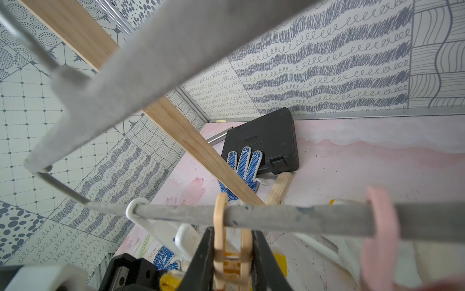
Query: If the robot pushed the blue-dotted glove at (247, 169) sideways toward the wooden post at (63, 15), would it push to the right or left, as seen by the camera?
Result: left
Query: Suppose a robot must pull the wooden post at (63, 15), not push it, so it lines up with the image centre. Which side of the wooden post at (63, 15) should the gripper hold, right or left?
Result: right
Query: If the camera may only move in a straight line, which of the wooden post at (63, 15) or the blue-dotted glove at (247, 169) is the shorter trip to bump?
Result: the wooden post
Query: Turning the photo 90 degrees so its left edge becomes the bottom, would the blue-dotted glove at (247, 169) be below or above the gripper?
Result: above
